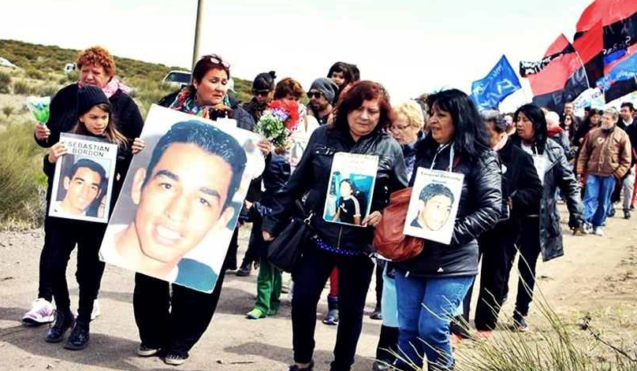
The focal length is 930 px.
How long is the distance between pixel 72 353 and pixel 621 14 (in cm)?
1430

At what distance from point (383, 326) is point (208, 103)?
205cm

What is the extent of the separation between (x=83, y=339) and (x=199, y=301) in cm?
94

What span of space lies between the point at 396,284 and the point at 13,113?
28.2m

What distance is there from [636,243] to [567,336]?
11.9 meters

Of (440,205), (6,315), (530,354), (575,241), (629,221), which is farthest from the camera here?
(629,221)

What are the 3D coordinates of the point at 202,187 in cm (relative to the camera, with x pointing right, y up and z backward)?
(-80, -2, -640)

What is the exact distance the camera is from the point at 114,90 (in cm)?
701

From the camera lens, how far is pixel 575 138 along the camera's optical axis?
2023 centimetres

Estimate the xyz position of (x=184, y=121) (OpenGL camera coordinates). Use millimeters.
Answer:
(-924, 439, -6421)

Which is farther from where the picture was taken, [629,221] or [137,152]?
[629,221]

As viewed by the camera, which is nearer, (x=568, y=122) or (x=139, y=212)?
(x=139, y=212)

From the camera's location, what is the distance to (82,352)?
6.65 metres

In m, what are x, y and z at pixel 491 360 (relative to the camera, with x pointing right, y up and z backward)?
(0.72, -0.73, -3.87)

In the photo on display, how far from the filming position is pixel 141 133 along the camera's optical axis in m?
6.56

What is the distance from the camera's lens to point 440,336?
214 inches

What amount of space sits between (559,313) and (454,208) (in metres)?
3.80

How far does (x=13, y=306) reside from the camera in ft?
25.8

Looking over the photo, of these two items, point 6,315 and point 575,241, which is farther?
point 575,241

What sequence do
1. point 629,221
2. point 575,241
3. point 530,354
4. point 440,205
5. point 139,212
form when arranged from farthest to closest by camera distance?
point 629,221 > point 575,241 > point 139,212 > point 440,205 > point 530,354

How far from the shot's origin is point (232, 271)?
10358mm

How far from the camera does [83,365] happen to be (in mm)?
6333

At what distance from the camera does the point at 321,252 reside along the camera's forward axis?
5924mm
